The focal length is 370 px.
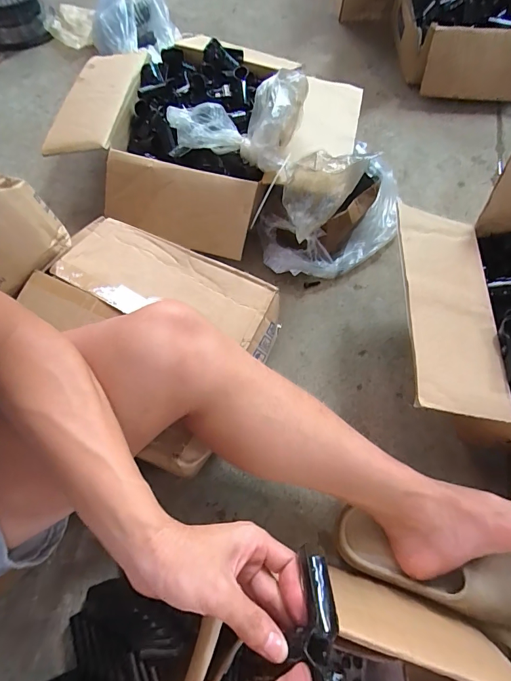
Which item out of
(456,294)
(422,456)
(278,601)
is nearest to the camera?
(278,601)

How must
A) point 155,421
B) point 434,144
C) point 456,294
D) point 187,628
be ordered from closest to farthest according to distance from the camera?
point 155,421, point 187,628, point 456,294, point 434,144

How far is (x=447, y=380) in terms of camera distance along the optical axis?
46.2 centimetres

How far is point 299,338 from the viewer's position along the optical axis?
635mm

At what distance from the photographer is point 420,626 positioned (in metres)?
0.42

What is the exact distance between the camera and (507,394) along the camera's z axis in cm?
47.5

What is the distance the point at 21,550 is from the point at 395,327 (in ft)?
2.06

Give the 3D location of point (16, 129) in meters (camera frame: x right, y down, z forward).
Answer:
(-0.570, -0.505, 0.829)

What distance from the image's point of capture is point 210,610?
0.28 meters

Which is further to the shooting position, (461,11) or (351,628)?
(461,11)

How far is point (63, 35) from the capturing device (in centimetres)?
102.4

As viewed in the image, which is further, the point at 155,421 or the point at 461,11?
the point at 461,11

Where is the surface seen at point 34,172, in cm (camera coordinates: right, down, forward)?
(-46.8, -35.8, 74.2)

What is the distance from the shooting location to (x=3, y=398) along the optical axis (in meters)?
0.32

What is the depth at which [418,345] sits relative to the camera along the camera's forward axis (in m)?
0.47

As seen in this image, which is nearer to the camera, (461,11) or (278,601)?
(278,601)

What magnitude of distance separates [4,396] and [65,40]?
122.4cm

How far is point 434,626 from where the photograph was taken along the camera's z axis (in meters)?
0.43

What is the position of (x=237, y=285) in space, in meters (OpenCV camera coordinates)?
(-0.027, -0.082, 0.534)

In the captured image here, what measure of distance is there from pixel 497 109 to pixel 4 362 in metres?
1.13

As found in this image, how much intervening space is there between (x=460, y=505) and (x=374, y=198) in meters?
0.50

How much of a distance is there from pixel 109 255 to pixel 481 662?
646 mm

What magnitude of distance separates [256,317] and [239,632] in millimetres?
327
